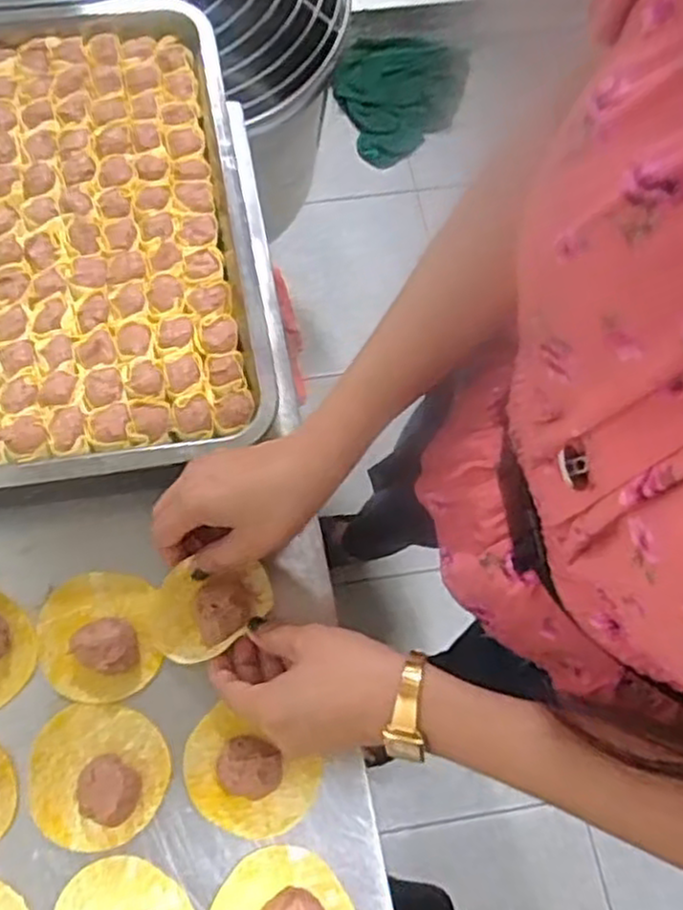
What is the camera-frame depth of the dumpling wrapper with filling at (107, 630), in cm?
46.3
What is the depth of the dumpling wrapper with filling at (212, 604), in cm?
46.0
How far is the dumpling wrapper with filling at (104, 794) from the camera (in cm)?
43.4
